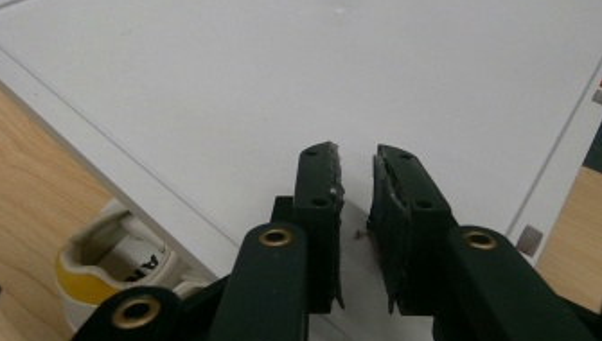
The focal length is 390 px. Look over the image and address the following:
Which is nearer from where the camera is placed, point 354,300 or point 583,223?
point 354,300

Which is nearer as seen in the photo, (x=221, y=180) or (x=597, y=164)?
(x=221, y=180)

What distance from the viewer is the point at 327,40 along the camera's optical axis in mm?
176

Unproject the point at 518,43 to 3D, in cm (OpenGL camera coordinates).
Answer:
(10.2, 5.9, -17.6)

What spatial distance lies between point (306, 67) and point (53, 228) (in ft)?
0.814

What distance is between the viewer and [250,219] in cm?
11.5

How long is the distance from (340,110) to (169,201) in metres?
0.069

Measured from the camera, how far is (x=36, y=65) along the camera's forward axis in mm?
158

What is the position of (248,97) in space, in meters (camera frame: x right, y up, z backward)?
(-0.020, 0.028, -0.149)

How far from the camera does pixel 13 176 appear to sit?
1.085ft

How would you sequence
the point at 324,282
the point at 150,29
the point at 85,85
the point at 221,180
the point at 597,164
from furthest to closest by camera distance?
the point at 597,164 > the point at 150,29 > the point at 85,85 > the point at 221,180 > the point at 324,282

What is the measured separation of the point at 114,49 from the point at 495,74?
161 millimetres

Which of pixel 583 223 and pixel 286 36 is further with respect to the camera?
pixel 583 223

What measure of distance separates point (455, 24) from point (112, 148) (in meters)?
0.162

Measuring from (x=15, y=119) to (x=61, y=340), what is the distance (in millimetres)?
223

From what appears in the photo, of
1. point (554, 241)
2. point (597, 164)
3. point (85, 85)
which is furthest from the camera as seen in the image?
point (597, 164)

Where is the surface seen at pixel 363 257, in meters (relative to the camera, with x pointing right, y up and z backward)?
(0.016, -0.021, -0.095)

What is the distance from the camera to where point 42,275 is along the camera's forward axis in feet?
0.917

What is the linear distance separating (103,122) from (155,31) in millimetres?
58

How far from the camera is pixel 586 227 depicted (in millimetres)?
305

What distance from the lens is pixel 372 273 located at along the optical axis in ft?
0.305

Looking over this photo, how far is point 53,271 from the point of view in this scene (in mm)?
280

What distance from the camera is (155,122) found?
0.139m
